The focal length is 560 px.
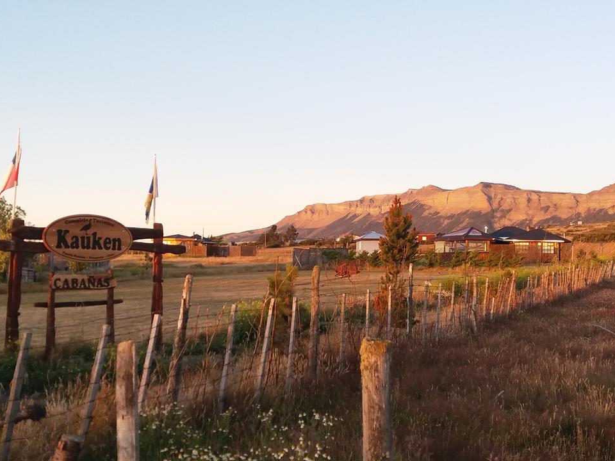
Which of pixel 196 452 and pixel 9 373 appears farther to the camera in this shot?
pixel 9 373

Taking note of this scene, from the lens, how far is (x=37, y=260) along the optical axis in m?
35.8

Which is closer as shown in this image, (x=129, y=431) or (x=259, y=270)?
(x=129, y=431)

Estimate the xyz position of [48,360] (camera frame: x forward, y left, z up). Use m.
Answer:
(9.82, 4.51, -2.27)

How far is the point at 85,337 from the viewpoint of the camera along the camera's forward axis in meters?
13.3

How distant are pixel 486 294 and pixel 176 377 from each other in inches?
408

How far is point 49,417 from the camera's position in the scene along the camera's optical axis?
5034 mm

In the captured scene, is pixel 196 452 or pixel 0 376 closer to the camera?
pixel 196 452

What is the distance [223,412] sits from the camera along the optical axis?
6.13 m

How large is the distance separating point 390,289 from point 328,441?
5.55m

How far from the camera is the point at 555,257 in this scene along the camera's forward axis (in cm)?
5158

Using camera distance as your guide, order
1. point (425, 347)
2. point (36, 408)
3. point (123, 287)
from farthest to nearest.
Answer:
1. point (123, 287)
2. point (425, 347)
3. point (36, 408)

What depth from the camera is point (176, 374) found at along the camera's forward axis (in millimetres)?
6050

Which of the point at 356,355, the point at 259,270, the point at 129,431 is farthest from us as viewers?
the point at 259,270

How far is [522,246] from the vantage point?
54.3 meters

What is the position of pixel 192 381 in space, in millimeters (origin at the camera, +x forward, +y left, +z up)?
(6686, 1366, -1803)

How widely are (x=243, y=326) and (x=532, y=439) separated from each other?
8458 millimetres

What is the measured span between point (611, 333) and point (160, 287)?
31.1ft

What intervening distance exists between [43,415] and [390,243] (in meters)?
22.0

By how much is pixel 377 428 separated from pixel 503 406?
3432mm

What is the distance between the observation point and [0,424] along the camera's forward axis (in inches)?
162

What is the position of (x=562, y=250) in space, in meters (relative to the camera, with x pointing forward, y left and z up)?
(52.20, -23.92, -1.90)

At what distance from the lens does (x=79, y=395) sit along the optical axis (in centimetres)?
596
